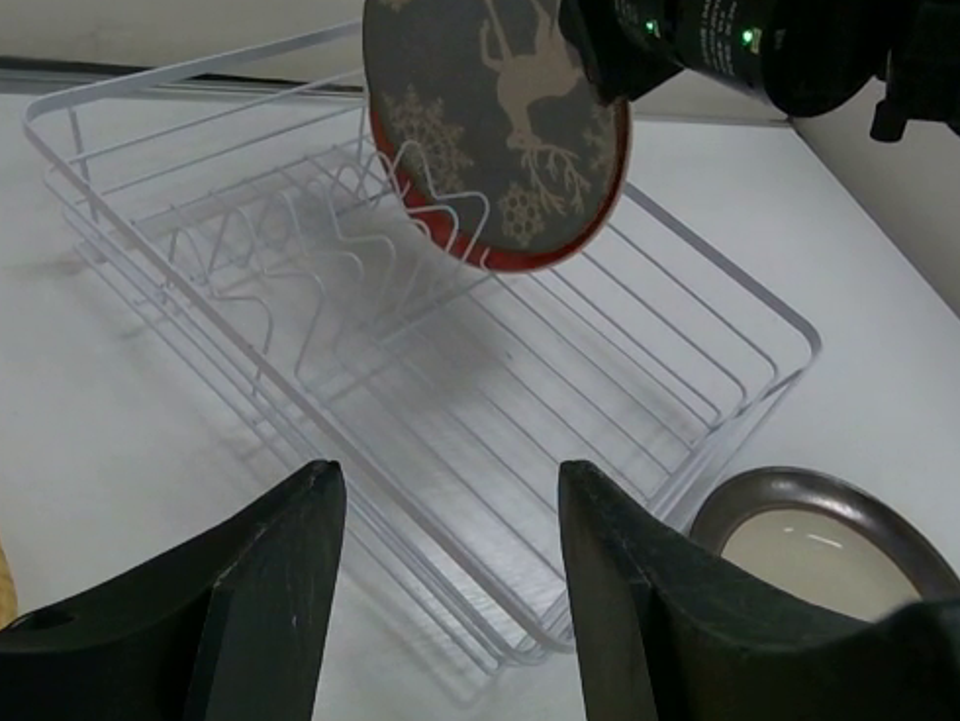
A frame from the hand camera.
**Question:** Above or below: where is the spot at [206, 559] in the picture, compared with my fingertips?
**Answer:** Below.

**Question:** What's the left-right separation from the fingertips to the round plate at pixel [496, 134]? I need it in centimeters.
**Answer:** 1.9 centimeters right.

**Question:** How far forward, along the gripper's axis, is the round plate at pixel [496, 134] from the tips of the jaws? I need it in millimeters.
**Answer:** 357 millimeters.

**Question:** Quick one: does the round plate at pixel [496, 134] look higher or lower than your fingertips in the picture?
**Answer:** Higher.

